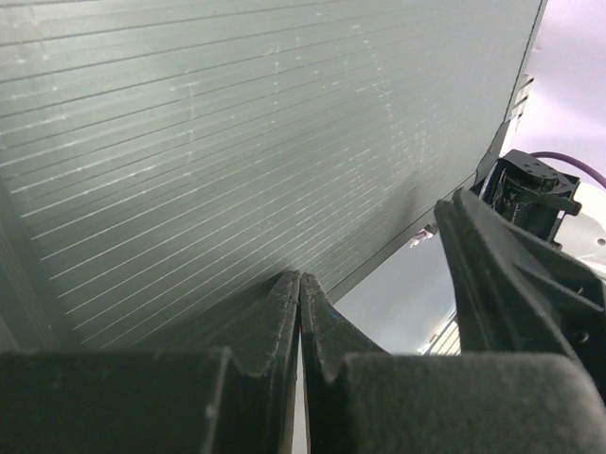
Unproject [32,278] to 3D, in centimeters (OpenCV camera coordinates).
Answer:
(-5.8, 1.1, 8.7)

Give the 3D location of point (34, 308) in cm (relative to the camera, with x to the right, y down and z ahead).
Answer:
(-6.0, 1.8, 9.0)

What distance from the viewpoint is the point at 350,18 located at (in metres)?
0.130

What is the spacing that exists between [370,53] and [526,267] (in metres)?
0.118

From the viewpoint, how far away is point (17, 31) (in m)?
0.068

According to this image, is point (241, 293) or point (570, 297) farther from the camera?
point (570, 297)

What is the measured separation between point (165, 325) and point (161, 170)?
0.048m

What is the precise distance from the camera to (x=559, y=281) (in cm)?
19.6

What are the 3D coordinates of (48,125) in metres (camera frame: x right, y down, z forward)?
(-0.048, -0.019, 0.077)

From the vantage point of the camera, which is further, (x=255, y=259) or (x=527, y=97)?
(x=527, y=97)

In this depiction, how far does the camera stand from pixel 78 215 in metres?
0.088

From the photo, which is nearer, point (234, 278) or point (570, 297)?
point (234, 278)

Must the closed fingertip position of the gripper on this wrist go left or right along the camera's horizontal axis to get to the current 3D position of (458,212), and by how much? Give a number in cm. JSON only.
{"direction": "right", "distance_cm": 7.8}

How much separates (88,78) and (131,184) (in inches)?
0.97

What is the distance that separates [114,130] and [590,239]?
0.434 meters

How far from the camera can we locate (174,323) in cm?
12.3

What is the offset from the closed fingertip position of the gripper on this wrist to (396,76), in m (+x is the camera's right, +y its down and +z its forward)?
(0.040, -0.080, 0.016)

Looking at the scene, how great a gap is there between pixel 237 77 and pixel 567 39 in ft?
2.209

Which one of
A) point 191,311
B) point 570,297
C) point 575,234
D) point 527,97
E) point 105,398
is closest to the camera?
point 105,398

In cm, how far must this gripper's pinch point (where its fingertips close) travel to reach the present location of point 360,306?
34.7

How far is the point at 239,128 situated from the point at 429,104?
121mm

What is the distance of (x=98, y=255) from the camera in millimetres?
96

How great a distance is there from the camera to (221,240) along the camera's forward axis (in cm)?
12.5

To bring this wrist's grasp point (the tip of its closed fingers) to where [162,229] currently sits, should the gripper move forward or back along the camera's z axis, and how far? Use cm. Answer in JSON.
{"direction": "back", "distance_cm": 4.3}

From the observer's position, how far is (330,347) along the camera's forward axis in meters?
0.078

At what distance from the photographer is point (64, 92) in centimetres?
7.7

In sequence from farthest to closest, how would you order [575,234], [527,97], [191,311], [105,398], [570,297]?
[527,97], [575,234], [570,297], [191,311], [105,398]
